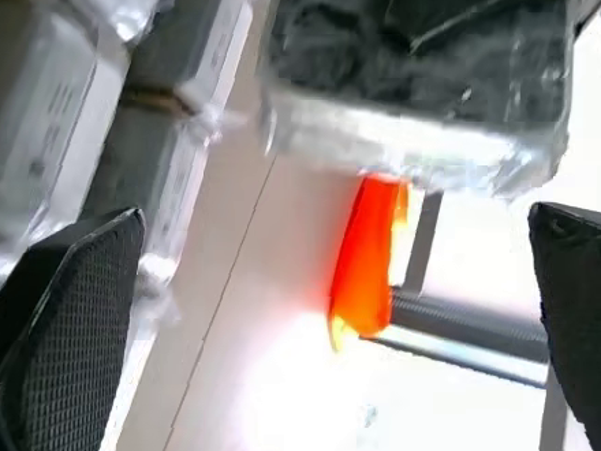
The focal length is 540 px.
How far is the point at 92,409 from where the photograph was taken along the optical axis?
0.251ft

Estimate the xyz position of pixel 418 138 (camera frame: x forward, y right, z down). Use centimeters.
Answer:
(8.8, 1.9, -1.4)

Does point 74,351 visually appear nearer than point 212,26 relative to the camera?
Yes

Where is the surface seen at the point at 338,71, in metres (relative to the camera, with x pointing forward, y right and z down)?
(0.086, 0.006, -0.025)

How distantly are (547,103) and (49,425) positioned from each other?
0.082 meters

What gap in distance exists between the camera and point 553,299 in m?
0.090

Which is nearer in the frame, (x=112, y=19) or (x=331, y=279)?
(x=112, y=19)

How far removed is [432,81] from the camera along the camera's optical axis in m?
0.083

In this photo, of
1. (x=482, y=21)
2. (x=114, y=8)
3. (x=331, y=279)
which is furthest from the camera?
(x=331, y=279)

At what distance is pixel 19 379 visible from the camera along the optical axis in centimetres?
5.8

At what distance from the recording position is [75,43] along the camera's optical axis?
111 mm

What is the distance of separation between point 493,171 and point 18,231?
0.090 metres

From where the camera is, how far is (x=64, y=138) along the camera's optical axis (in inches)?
4.48

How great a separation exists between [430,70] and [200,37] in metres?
0.092

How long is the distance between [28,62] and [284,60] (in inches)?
2.10

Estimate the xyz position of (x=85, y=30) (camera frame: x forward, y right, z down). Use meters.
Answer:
(0.114, -0.047, -0.043)

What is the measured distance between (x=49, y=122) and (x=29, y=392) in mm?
66

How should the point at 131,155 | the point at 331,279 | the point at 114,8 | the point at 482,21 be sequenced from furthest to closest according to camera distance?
the point at 331,279
the point at 131,155
the point at 114,8
the point at 482,21

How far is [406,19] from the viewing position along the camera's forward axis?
0.264 feet

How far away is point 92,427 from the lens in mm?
76

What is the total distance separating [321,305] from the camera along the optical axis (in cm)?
56.7

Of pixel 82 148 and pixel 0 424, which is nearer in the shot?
pixel 0 424

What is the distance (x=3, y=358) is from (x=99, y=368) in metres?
0.022
